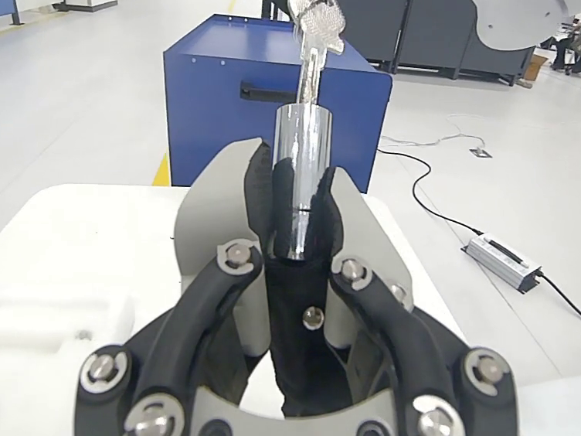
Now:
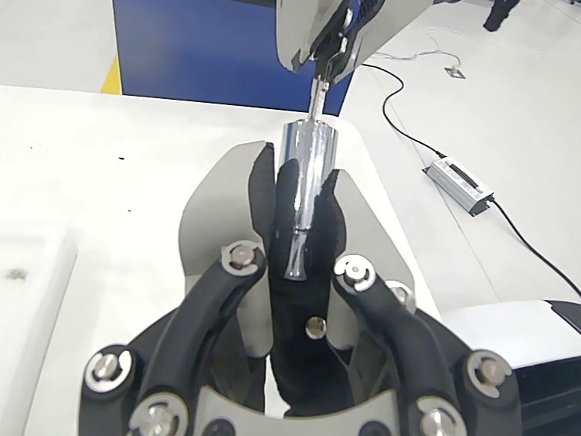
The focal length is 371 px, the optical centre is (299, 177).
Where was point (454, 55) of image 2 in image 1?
[478, 137]
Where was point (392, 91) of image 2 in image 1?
[419, 175]
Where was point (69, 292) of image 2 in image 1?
hidden
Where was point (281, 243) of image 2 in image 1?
moved
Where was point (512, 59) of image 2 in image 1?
[536, 134]
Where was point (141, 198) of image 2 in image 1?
hidden
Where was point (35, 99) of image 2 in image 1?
[100, 193]
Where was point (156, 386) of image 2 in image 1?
on the gripper
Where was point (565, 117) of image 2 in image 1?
out of view
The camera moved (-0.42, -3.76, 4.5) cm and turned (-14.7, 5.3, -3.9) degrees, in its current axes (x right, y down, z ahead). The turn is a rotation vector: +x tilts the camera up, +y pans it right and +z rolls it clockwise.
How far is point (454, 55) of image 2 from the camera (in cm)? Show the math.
In image 1: (478, 137)
Lens distortion: small
Without the rotation = (478, 137) rotated by (14.7, -5.3, 3.9) degrees = (452, 51)
Parallax in y = 51 − 55 = -4 px, too small to triangulate
Estimated depth ≈ 274.4 cm
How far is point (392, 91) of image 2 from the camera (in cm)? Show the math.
In image 1: (419, 175)
Lens distortion: small
Without the rotation = (419, 175) rotated by (14.7, -5.3, 3.9) degrees = (388, 86)
Parallax in y = 86 − 91 = -5 px, too small to triangulate
Estimated depth ≈ 212.2 cm
